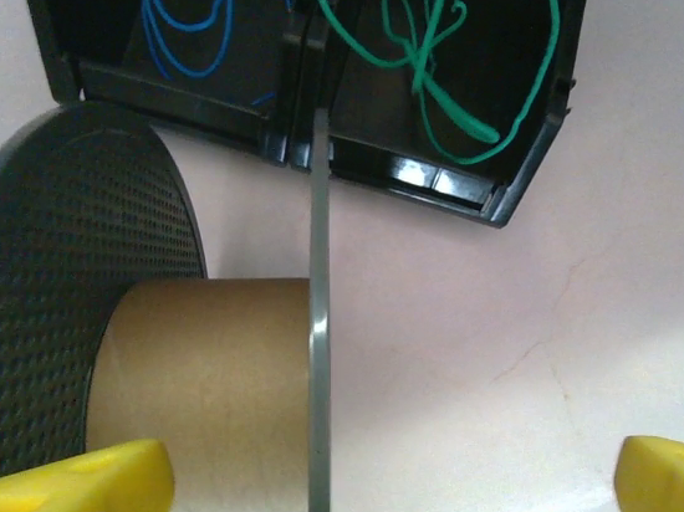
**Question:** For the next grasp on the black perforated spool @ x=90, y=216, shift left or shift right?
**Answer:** For the black perforated spool @ x=90, y=216, it's left.

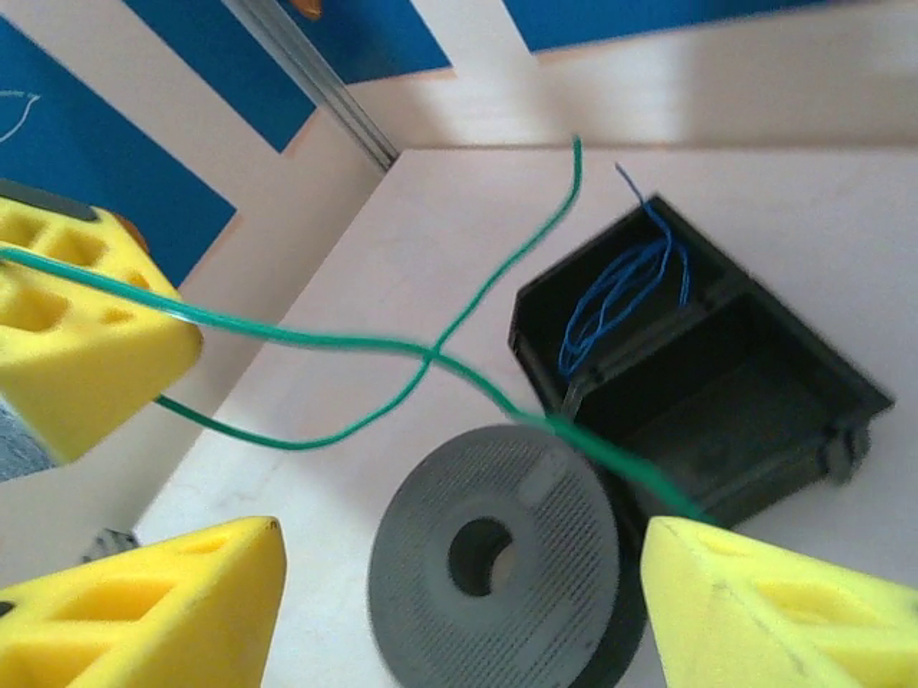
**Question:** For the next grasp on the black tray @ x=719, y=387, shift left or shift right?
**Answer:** For the black tray @ x=719, y=387, it's right.

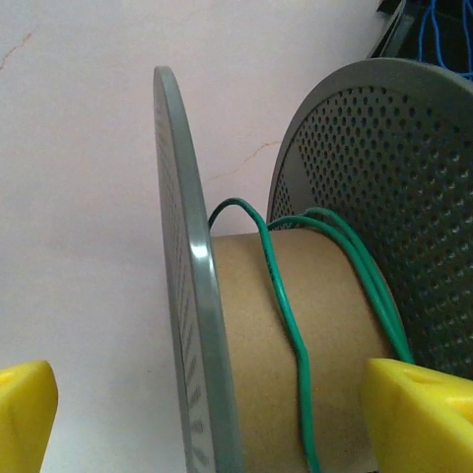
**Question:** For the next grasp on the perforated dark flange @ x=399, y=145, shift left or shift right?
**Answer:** For the perforated dark flange @ x=399, y=145, it's right.

